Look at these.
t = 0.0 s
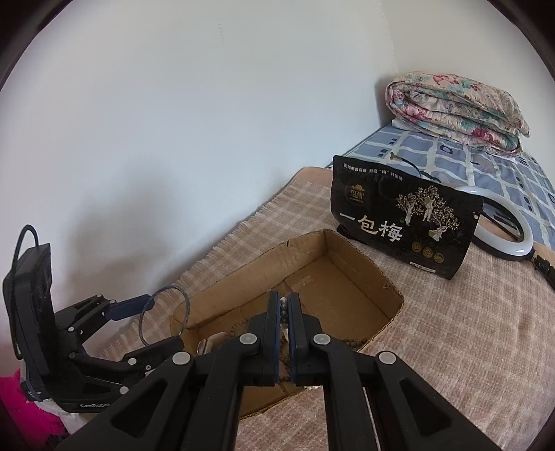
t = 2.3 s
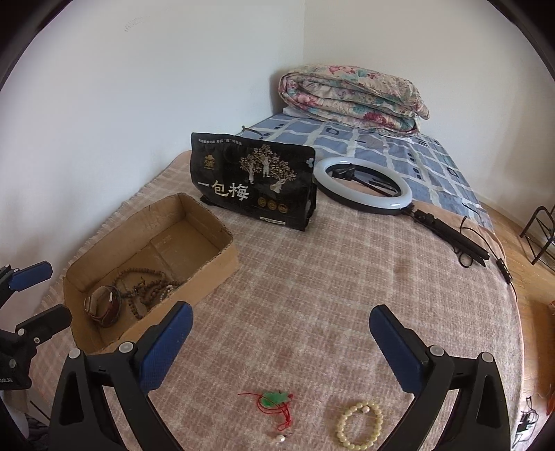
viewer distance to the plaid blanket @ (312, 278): 29.7 centimetres
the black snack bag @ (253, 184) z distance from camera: 34.6 centimetres
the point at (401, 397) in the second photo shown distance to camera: 17.4 centimetres
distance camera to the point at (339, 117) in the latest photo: 89.4 centimetres
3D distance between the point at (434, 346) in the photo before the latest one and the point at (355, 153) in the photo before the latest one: 65.7 centimetres
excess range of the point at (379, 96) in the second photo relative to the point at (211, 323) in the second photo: 48.2 centimetres
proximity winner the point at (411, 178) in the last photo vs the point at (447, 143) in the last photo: the point at (411, 178) in the last photo
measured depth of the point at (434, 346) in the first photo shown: 19.5 centimetres
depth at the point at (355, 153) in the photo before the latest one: 67.4 centimetres
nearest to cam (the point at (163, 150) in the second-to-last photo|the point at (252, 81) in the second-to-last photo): the point at (163, 150) in the second-to-last photo
